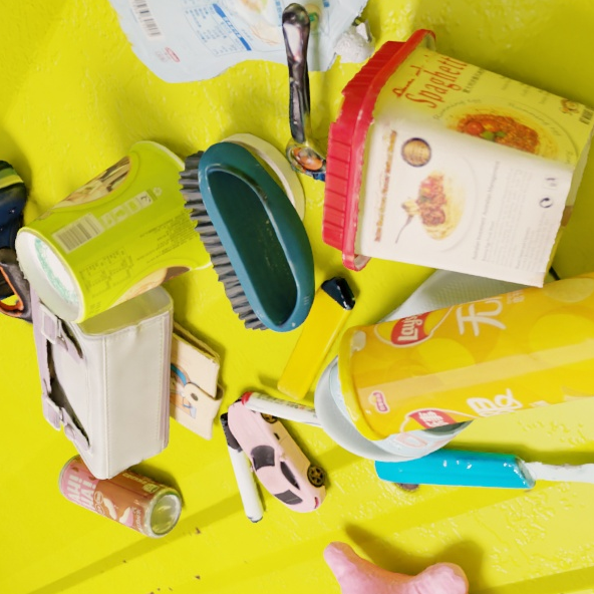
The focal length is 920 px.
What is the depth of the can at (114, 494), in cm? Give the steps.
Edge pixels: (62, 468), (178, 520)
True span across the line of sight ≈ 14.2 cm
Apparent span = √((178 − 62)² + (520 − 468)²) = 127 px
Depth = focal length × true span ÷ apparent span = 920 × 14.2 ÷ 127 = 102.9 cm
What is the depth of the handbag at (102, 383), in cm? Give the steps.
Edge pixels: (106, 310), (106, 479)
True span across the line of sight ≈ 15.4 cm
Apparent span = 479 − 310 = 169 px
Depth = focal length × true span ÷ apparent span = 920 × 15.4 ÷ 169 = 83.8 cm
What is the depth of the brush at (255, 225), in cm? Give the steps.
Edge pixels: (212, 144), (296, 329)
True span across the line of sight ≈ 14.1 cm
Apparent span = √((296 − 212)² + (329 − 144)²) = 203 px
Depth = focal length × true span ÷ apparent span = 920 × 14.1 ÷ 203 = 63.9 cm
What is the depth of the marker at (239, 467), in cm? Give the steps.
Edge pixels: (226, 413), (256, 522)
True span across the line of sight ≈ 10.8 cm
Apparent span = √((256 − 226)² + (522 − 413)²) = 113 px
Depth = focal length × true span ÷ apparent span = 920 × 10.8 ÷ 113 = 87.9 cm
